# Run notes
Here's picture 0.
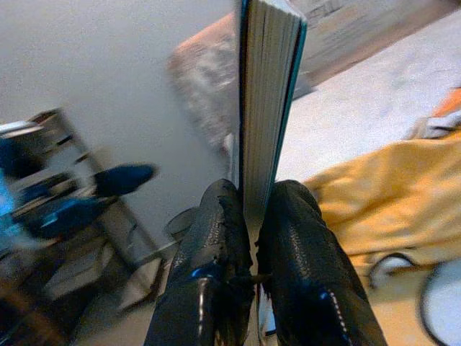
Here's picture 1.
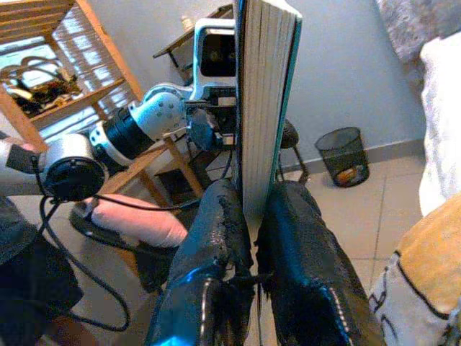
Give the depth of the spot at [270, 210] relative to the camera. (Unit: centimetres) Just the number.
7.9

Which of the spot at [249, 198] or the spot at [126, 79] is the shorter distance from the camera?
spot at [249, 198]

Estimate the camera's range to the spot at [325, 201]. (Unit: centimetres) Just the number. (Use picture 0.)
33.8

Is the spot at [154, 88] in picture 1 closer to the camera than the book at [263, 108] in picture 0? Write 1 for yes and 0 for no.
0

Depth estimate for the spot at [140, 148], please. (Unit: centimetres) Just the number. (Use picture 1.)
34.7

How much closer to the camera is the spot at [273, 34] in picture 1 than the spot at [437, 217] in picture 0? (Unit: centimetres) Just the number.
20.5

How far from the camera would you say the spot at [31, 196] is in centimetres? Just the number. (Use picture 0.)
24.5

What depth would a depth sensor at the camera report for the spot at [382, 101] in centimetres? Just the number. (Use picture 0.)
79.4

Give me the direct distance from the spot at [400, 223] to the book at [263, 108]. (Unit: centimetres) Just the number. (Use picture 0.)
28.0

